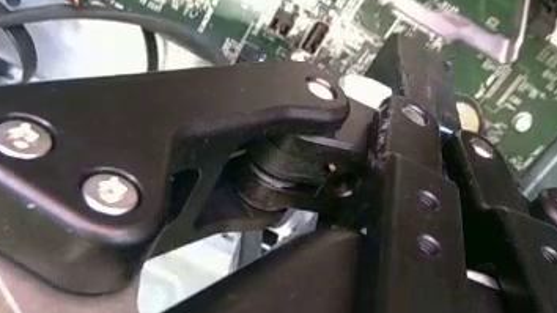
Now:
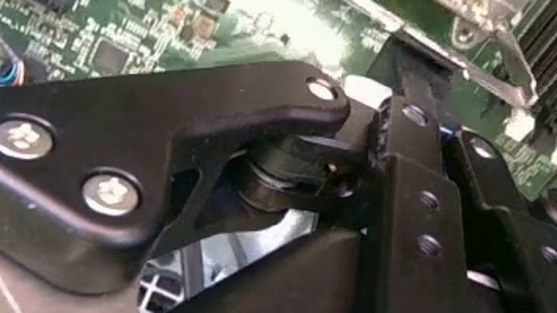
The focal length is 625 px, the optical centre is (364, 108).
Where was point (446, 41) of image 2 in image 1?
out of view
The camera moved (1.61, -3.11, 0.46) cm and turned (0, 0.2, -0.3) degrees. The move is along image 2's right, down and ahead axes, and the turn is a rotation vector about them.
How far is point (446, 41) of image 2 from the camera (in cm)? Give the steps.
In image 1: out of view, so can't triangulate
Estimated depth ≈ 21.7 cm
